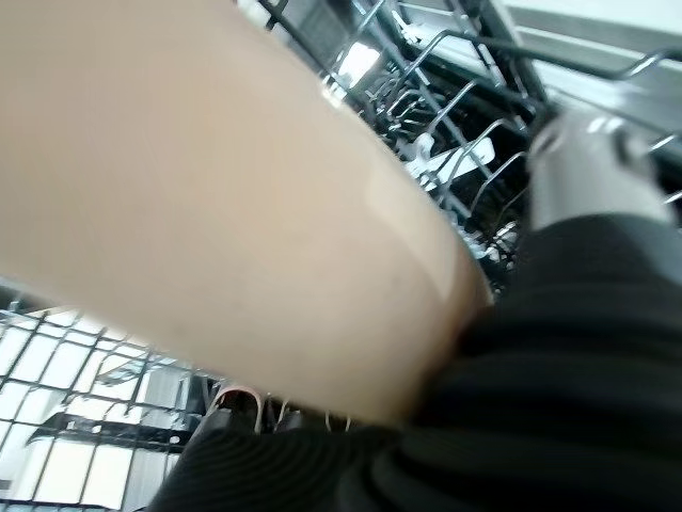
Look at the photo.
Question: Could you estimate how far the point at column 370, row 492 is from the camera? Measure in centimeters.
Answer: About 5.0 cm.

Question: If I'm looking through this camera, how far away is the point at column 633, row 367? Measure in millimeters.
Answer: Roughly 43 mm.

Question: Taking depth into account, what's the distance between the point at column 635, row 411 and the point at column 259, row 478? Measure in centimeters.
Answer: About 5.7 cm apart.

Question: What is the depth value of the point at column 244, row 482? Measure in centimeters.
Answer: The camera is 5.7 cm from the point at column 244, row 482.

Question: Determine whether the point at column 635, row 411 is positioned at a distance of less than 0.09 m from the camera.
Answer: Yes.

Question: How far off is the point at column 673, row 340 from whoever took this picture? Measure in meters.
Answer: Somewhere near 0.044 m.

